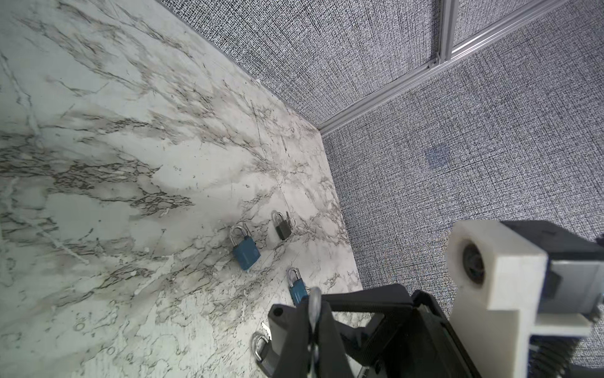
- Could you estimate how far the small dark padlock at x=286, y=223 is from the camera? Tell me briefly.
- About 43.4cm from the camera.
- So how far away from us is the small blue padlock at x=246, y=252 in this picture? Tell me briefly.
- It's about 31.5cm away.
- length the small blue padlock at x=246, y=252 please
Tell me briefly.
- Estimated 6.4cm.
